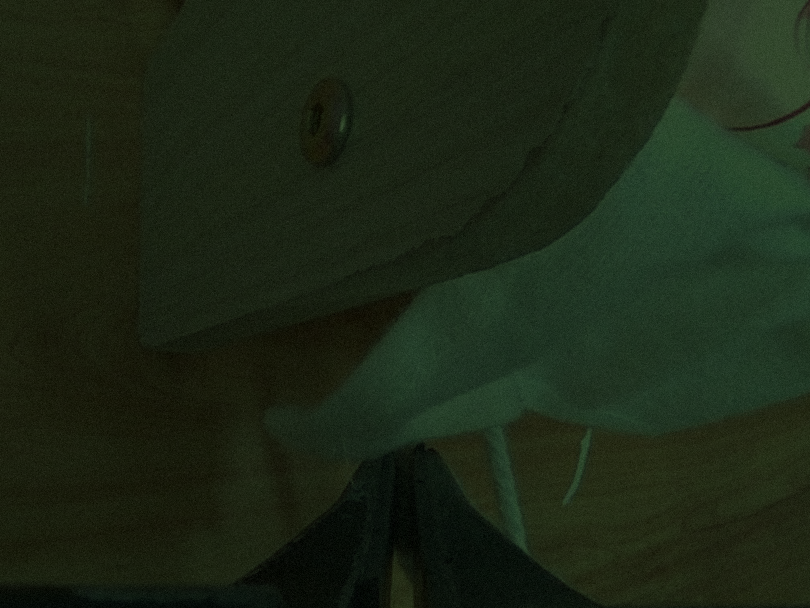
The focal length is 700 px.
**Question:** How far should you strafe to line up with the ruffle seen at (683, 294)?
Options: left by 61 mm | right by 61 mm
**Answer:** right by 61 mm

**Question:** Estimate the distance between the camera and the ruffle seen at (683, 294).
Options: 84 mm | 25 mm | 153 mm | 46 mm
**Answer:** 153 mm

